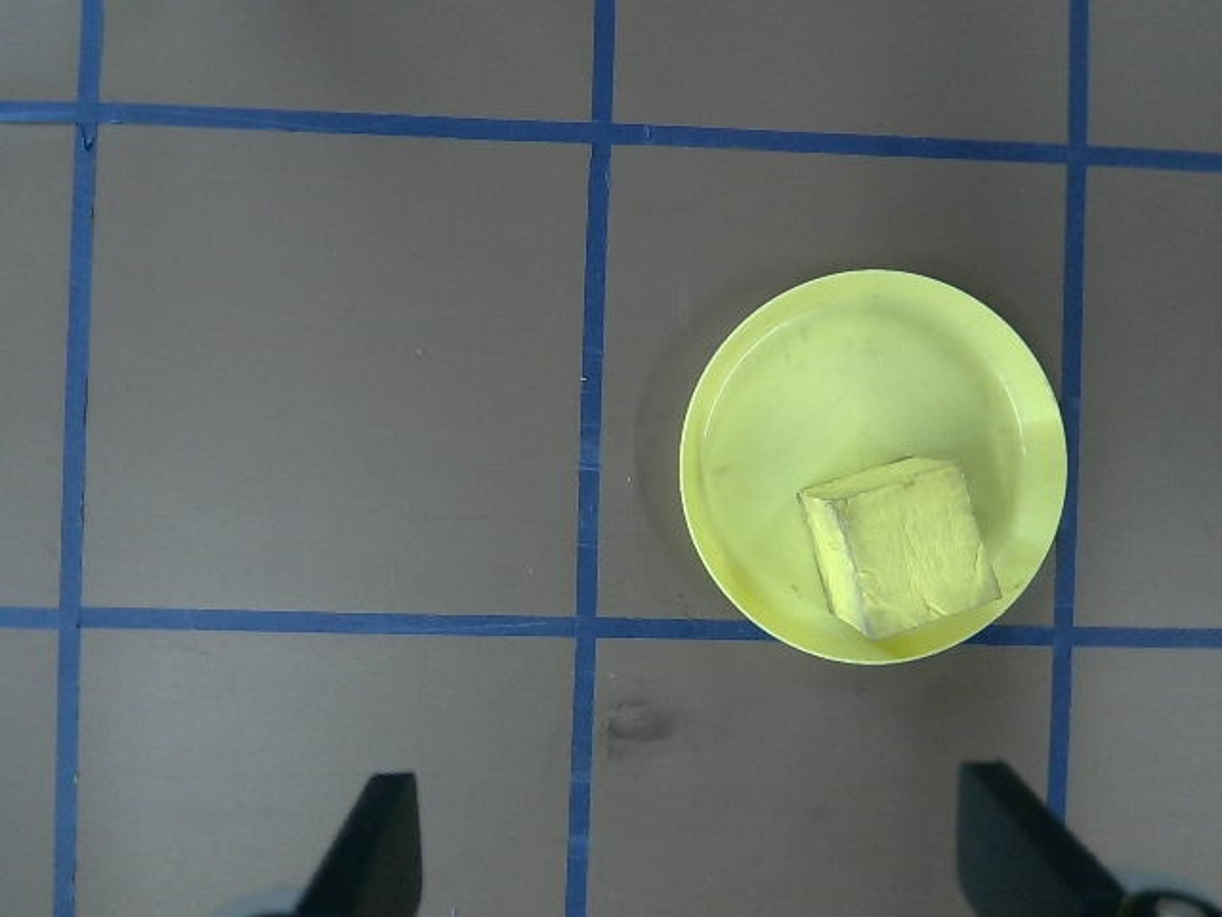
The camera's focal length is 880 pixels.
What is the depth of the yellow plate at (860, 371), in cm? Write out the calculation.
True span ≈ 18.4 cm
Edge pixels: (872, 270), (872, 661)
Span in the image = 661 - 270 = 391 px
Distance = focal length × true span / span in the image = 880 × 18.4 / 391 = 41.4 cm
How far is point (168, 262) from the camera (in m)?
0.414
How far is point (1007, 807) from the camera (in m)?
0.128
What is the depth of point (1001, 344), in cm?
42.0
